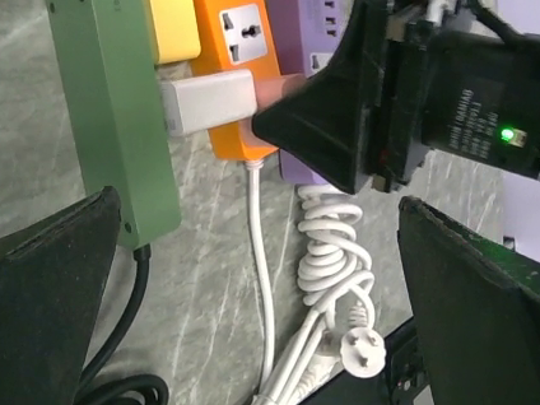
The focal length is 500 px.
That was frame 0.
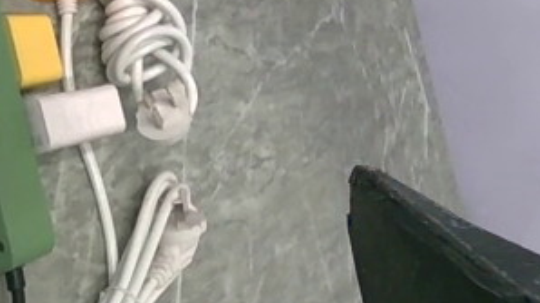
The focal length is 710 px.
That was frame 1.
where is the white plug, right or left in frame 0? right
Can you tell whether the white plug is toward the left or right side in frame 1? left
